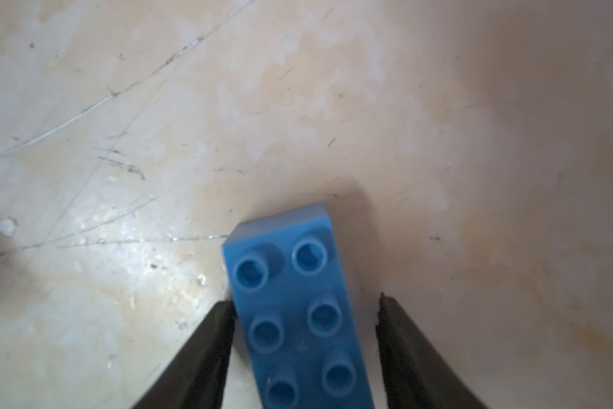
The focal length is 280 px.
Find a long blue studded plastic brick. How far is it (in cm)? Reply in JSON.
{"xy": [281, 258], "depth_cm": 7.8}
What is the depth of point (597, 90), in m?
0.099
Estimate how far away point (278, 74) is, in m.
0.097
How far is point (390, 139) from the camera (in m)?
0.098
